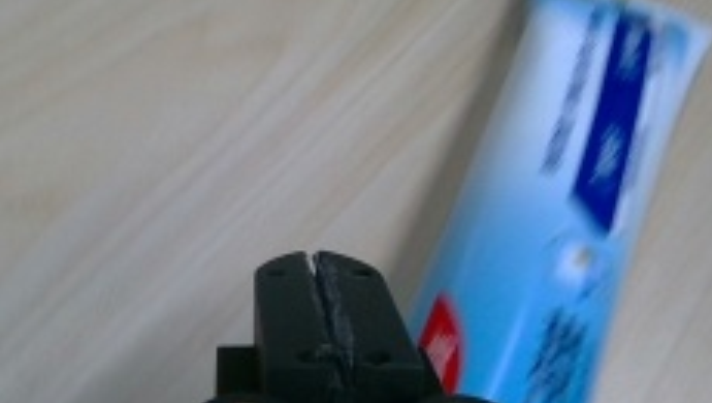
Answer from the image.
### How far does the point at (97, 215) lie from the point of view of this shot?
approximately 0.15 metres

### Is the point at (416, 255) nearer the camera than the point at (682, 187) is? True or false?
true

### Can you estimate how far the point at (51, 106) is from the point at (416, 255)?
approximately 0.10 metres

